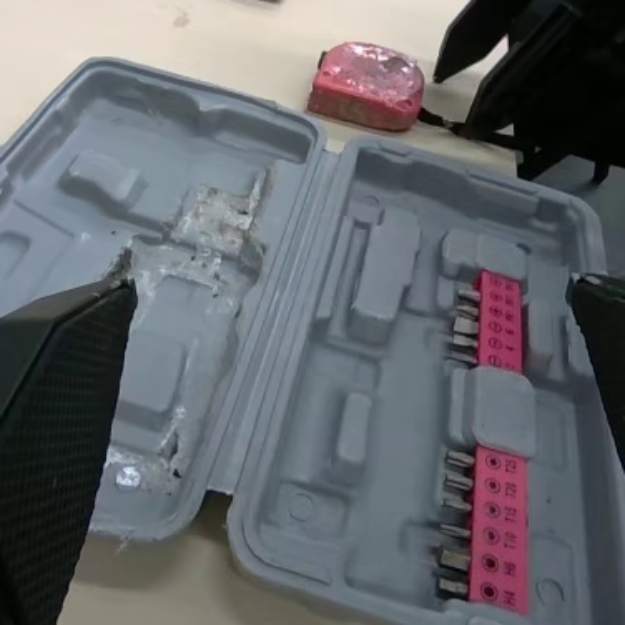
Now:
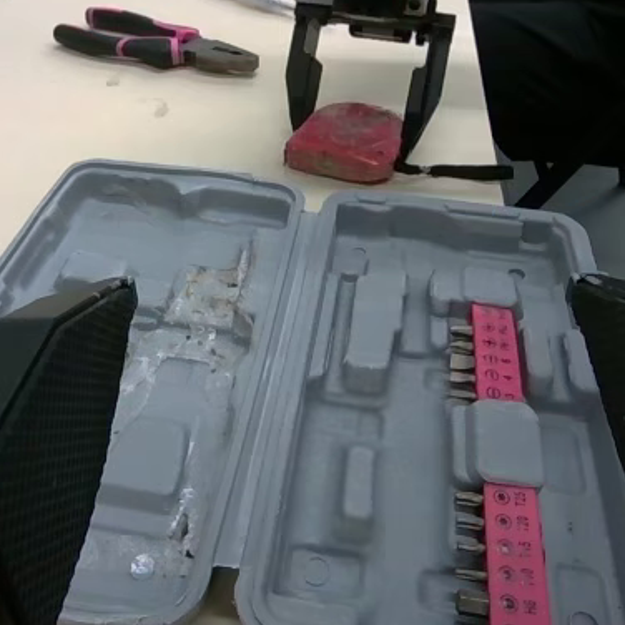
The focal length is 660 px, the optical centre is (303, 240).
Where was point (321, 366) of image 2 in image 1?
[329, 309]
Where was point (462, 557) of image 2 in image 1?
[447, 513]
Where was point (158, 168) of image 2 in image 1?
[178, 79]
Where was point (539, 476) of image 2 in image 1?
[531, 447]
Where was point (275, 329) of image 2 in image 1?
[285, 264]
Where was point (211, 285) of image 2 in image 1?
[222, 208]
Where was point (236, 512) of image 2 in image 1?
[231, 439]
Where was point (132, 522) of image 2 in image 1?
[122, 435]
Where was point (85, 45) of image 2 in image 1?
out of view
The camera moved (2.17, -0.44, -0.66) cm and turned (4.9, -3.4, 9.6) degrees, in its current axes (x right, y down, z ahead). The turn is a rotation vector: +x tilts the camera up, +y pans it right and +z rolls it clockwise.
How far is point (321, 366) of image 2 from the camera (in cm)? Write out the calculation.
Match in image 1: (329, 309)
Lens distortion: small
With the camera's turn undone = (329, 309) rotated by (-4.9, 3.4, -9.6) degrees = (385, 358)
Disparity in x = 385 − 321 = 64 px
Pixels from centre = 385 − 303 = 82 px
Depth = (focal length × move right − pixels from centre × move ahead) ÷ disparity = (660 × 2.17 − 82 × (-0.66)) ÷ 64 = (1432.2 − (-54.12)) ÷ 64 = 1486.32 ÷ 64 = 23.2 cm
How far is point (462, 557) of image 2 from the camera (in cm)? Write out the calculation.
Match in image 1: (447, 513)
Lens distortion: small
With the camera's turn undone = (447, 513) rotated by (-4.9, 3.4, -9.6) degrees = (546, 554)
Disparity in x = 546 − 462 = 84 px
Pixels from centre = 546 − 303 = 243 px
Depth = (focal length × move right − pixels from centre × move ahead) ÷ disparity = (660 × 2.17 − 243 × (-0.66)) ÷ 84 = (1432.2 − (-160.38)) ÷ 84 = 1592.58 ÷ 84 = 19.0 cm
